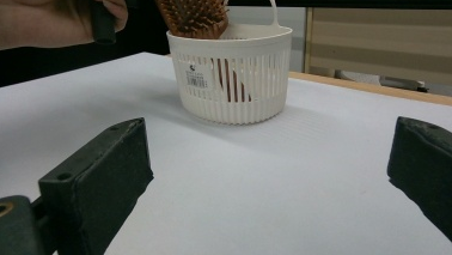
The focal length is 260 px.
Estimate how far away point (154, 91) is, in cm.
42.5
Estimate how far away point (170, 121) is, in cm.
32.8
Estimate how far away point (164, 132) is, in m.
0.303
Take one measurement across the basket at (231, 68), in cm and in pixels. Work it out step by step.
Physical size ≈ 13.9 cm
Edge pixels: (175, 67), (289, 43)
Size in pixels = sqrt((289 - 175)^2 + (67 - 43)^2) = 116 px
